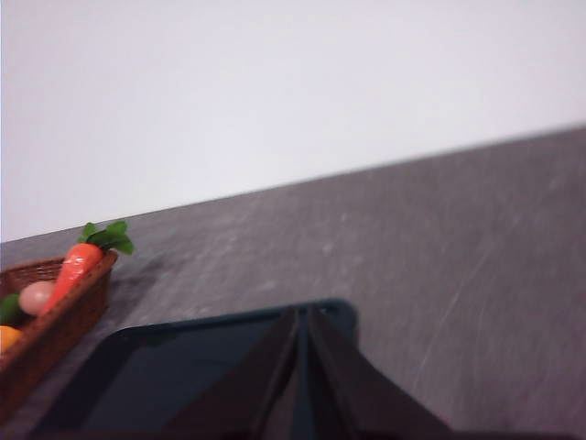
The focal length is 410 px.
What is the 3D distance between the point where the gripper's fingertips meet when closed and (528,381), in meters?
0.22

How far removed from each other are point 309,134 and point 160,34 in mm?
288

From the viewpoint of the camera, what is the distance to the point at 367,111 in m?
0.69

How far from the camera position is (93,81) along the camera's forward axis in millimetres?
720

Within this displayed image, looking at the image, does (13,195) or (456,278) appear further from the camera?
(13,195)

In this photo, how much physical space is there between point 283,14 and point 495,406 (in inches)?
23.23

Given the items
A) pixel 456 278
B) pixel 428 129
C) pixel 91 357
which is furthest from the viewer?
pixel 428 129

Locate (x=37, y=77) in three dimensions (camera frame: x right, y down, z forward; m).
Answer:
(-0.463, -0.249, 0.730)

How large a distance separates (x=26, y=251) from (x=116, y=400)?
0.61m

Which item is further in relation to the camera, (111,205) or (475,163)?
(111,205)

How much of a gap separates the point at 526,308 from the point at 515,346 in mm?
43

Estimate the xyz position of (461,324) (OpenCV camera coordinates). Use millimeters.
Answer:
(128, 83, 328)

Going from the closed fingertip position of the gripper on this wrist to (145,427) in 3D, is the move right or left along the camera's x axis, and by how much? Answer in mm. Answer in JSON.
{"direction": "left", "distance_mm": 118}

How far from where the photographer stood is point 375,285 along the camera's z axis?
0.41m

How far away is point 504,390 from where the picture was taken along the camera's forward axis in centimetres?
26.5

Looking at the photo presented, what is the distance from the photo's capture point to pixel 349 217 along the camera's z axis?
0.56m

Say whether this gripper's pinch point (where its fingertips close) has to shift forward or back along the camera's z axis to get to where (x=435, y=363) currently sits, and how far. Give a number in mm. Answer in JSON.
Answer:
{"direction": "forward", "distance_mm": 177}

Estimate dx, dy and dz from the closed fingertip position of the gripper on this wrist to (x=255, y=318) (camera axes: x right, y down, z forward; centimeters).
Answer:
(-4.4, 6.7, 27.5)

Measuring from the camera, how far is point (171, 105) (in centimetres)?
72.3

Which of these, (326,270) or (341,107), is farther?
(341,107)

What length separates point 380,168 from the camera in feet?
2.34

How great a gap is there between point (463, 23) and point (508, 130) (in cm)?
18.5

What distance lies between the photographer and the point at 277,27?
0.64m

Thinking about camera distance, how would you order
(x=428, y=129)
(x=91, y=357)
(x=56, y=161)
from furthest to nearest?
1. (x=56, y=161)
2. (x=428, y=129)
3. (x=91, y=357)

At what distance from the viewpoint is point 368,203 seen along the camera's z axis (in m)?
0.59

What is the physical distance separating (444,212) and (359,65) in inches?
11.39

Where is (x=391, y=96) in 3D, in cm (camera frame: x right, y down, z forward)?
(14.7, -19.8, 67.0)
